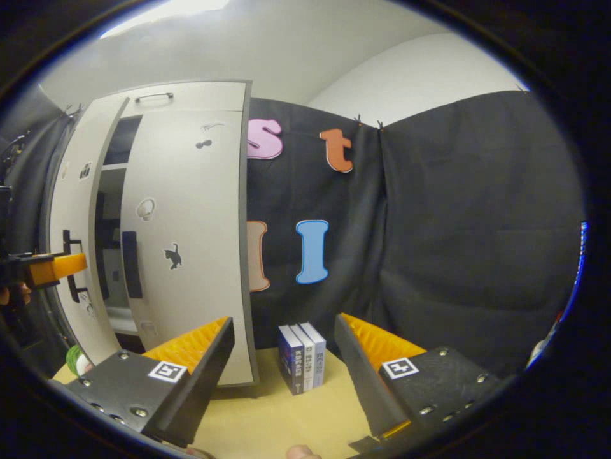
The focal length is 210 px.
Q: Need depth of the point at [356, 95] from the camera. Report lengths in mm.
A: about 1135 mm
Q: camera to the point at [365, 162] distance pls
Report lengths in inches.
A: about 36.5 in
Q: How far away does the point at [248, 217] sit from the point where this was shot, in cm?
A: about 74.1 cm
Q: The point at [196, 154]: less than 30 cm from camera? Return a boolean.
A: false
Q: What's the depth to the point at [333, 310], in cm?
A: about 90.2 cm
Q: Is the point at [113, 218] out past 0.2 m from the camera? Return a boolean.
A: true
